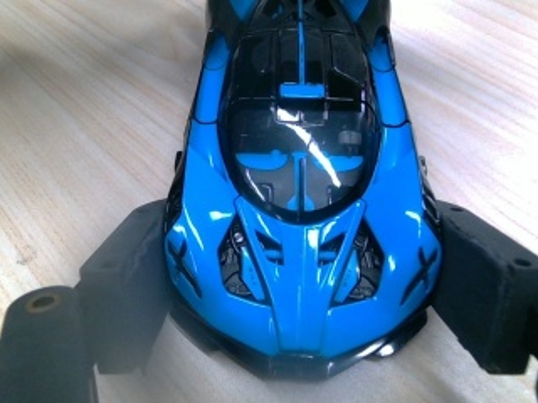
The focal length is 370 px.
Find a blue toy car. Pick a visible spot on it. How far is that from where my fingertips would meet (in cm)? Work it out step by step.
Where the fingertips would meet: pixel (290, 222), depth ≈ 11.2 cm
Blue toy car: pixel (303, 220), depth ≈ 7.6 cm
Forward = object depth − fingertip depth = 7.6 − 11.2 = -3.6 cm
Right of the fingertips ≈ 0.0 cm
Down from the fingertips ≈ -0.2 cm
Total distance = √(forward² + right² + down²) = √((-3.6)² + 0.0² + (-0.2)²) = 3.6 cm
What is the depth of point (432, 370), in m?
0.092
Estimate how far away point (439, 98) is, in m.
0.140
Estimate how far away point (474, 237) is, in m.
0.069
